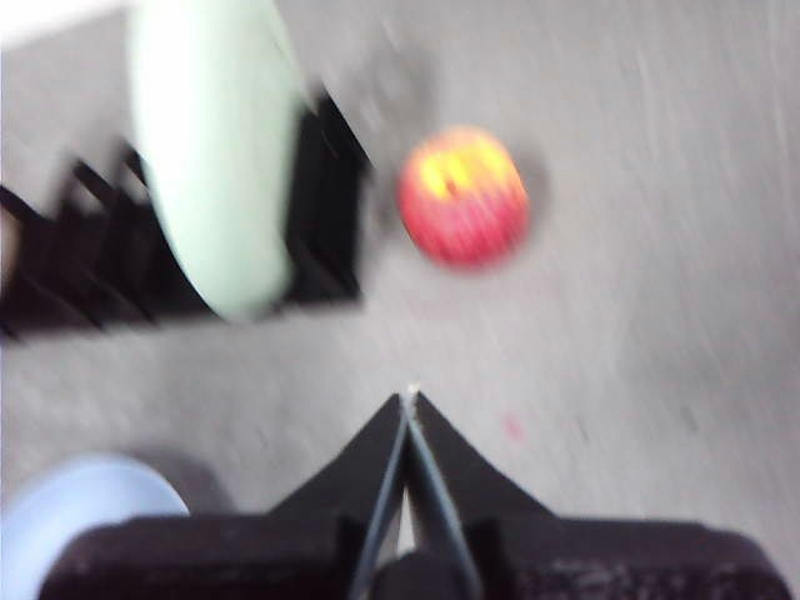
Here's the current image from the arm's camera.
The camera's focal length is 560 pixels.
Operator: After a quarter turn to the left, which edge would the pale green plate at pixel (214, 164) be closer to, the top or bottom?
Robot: bottom
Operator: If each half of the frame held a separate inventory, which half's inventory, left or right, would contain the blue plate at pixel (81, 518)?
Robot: left
